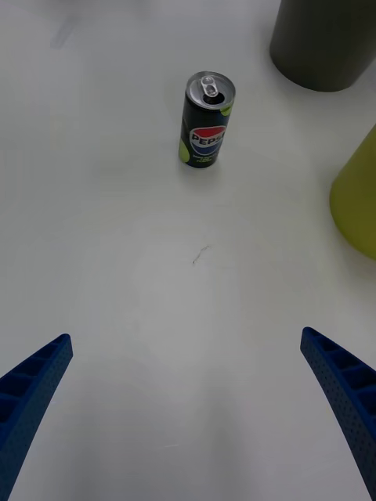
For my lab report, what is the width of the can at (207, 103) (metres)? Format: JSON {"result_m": 0.049}
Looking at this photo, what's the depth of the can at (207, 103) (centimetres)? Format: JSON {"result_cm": 31.0}
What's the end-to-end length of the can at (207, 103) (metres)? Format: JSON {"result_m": 0.107}
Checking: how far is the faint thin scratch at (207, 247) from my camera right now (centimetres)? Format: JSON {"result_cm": 35.6}
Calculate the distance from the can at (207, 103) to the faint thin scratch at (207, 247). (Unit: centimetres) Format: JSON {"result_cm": 15.3}
